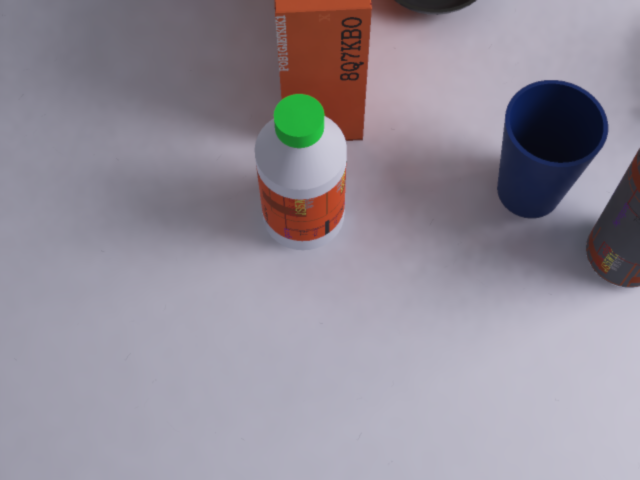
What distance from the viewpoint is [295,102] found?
0.560 m

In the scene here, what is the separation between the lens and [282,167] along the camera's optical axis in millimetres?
574

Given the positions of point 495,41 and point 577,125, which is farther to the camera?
point 495,41

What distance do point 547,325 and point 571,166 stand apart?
0.115 metres

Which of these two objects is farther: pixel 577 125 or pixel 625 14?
pixel 625 14

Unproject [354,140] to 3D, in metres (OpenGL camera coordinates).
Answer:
(0.026, 0.074, -0.696)

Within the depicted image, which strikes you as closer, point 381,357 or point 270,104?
point 381,357

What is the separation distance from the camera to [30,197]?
0.678 meters

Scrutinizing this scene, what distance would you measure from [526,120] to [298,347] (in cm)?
21.7

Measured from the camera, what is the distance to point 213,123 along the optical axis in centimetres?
70.5

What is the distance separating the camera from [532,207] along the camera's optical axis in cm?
64.9

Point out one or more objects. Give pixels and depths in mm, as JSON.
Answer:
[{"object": "bottle", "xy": [301, 174], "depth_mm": 574}]

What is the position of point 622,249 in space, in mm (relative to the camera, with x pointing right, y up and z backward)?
(193, -6, -601)

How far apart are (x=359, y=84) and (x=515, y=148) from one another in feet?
0.375

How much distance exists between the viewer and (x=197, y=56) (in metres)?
0.731

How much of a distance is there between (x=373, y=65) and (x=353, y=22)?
0.509 ft

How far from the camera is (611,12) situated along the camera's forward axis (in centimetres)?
74.7

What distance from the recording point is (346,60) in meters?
0.607
